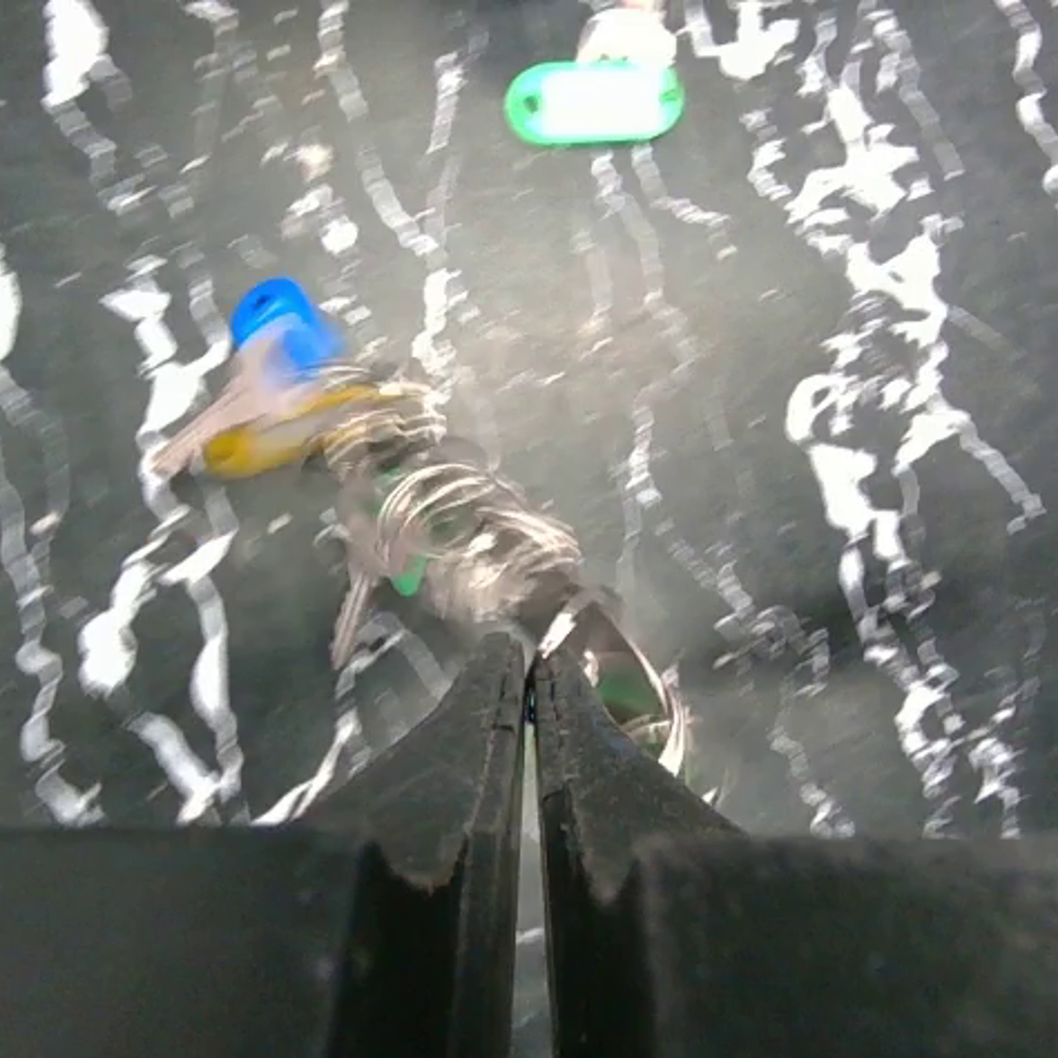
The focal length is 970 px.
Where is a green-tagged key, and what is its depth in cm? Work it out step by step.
Location: (576, 101)
Opposite edges: (505, 104), (684, 104)
Size in the image = 684 - 505 = 179 px
True size ≈ 5.2 cm
Distance = focal length × true size / size in the image = 970 × 5.2 / 179 = 28.2 cm
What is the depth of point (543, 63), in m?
0.273
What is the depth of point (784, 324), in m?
0.292
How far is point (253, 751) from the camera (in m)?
0.269
